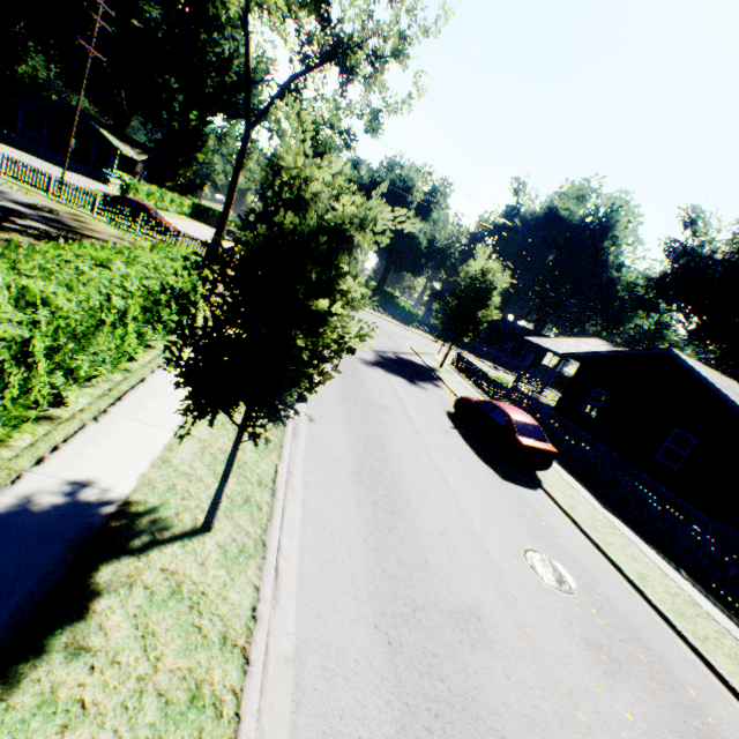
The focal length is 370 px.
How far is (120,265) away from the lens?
23.5 feet

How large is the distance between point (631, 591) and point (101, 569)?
10577 millimetres

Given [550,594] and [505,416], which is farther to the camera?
[505,416]

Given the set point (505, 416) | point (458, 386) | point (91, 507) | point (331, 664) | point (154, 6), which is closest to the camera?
point (331, 664)

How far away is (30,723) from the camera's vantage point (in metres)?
2.71

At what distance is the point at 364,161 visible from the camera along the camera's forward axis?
65.6m

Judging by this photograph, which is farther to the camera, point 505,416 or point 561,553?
point 505,416

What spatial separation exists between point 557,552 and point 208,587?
803cm

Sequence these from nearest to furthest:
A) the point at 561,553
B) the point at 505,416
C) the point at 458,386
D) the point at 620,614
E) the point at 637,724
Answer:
the point at 637,724, the point at 620,614, the point at 561,553, the point at 505,416, the point at 458,386

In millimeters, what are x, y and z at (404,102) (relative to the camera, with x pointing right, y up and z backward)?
(2332, 17702, -24469)

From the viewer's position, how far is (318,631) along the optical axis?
14.6 ft

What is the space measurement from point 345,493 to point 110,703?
461cm

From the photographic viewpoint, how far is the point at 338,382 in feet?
44.4

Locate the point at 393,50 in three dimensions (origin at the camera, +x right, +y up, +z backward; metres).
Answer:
(1.42, 19.14, -22.16)

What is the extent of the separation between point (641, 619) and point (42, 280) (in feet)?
40.7

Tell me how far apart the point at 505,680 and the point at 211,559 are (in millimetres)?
4176

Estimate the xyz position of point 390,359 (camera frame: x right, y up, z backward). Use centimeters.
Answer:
(125, 58, -2167)

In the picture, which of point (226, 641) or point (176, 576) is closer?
point (226, 641)

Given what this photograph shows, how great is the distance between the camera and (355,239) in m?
4.55

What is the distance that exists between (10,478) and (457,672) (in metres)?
6.00

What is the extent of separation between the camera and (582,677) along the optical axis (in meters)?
5.56

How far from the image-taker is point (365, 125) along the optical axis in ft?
74.7

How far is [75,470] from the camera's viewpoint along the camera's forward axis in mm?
4926
